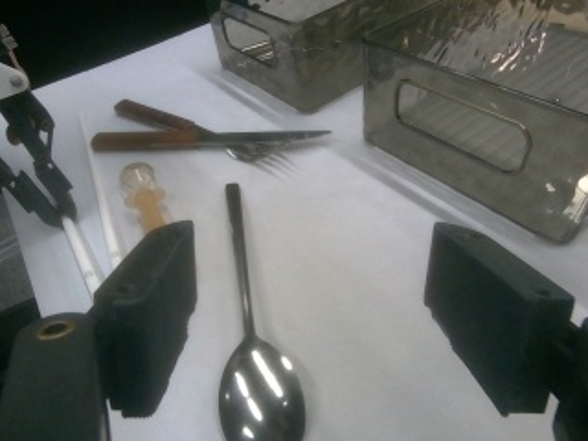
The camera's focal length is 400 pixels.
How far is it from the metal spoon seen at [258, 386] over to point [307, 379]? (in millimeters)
24 mm
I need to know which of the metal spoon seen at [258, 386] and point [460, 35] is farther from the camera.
Point [460, 35]
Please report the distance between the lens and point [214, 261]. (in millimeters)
239 mm
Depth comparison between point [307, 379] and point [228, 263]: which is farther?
Point [228, 263]
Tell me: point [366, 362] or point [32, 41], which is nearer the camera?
Point [366, 362]
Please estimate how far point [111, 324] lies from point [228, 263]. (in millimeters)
171 mm
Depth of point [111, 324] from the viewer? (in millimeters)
66 mm
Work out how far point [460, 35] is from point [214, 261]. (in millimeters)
258 mm
